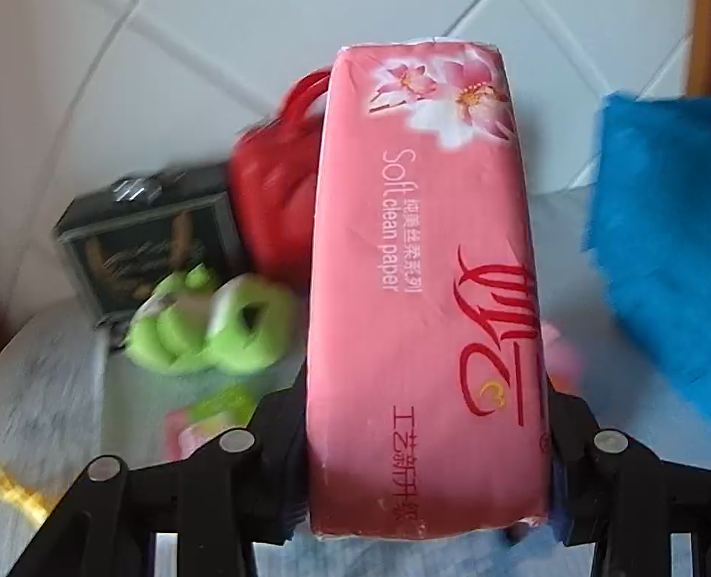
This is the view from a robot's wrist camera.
Out of the spot at pixel (x=495, y=75) and the spot at pixel (x=525, y=122), closest to the camera is the spot at pixel (x=495, y=75).
From the lens, the spot at pixel (x=562, y=429) is about 82 mm away.
The spot at pixel (x=525, y=122) lies at a distance from the spot at pixel (x=348, y=255) of about 754 mm.
